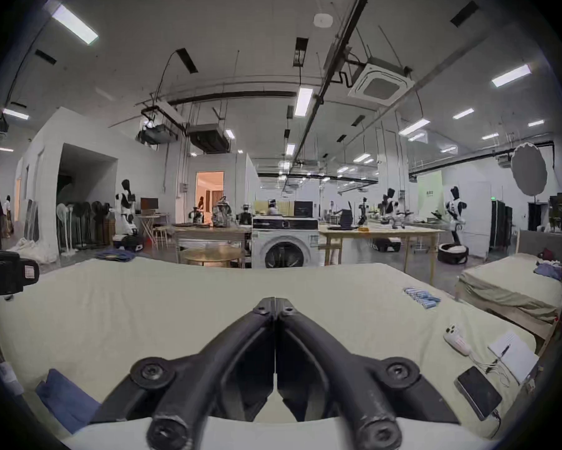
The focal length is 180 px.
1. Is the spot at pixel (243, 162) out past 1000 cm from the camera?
no
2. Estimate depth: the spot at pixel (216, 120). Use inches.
about 270 in
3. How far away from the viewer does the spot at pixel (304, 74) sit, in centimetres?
about 373 cm
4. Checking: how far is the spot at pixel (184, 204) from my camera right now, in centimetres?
about 608 cm
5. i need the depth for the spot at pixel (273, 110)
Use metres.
about 6.47 m
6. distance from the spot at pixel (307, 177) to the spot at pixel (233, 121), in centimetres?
about 444 cm
